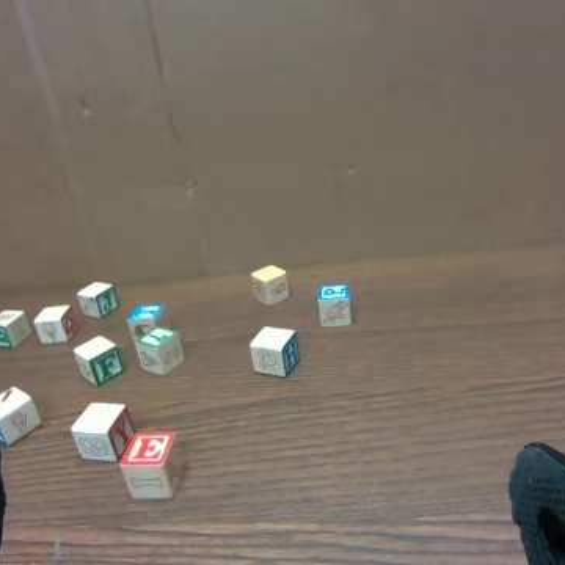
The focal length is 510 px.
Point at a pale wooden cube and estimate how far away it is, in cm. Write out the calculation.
Pixel: (104, 430)
Endpoints: (100, 460), (104, 404)
Span in pixels = √((104 − 100)² + (460 − 404)²) = 56 px
Actual span ≈ 4.0 cm
Depth = focal length × actual span / span in pixels = 510 × 4.0 / 56 = 36.4 cm
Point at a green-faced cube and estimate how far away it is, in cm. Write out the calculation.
Pixel: (96, 353)
Endpoints: (88, 340), (109, 379)
Span in pixels = √((109 − 88)² + (379 − 340)²) = 44 px
Actual span ≈ 4.0 cm
Depth = focal length × actual span / span in pixels = 510 × 4.0 / 44 = 46.4 cm
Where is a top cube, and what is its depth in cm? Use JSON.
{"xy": [270, 289], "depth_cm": 54.7}
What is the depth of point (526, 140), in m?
0.540
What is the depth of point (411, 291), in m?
0.537
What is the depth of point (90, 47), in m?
0.545
